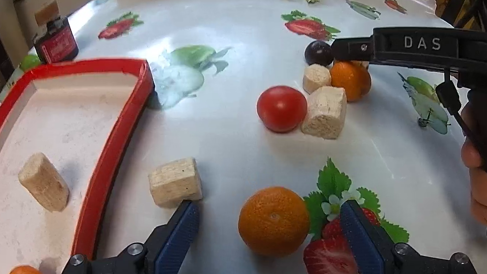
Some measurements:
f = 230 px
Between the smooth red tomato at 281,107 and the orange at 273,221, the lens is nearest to the orange.
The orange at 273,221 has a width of 33 millimetres.
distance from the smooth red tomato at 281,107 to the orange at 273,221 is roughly 74 millimetres
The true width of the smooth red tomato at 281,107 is 33 millimetres.
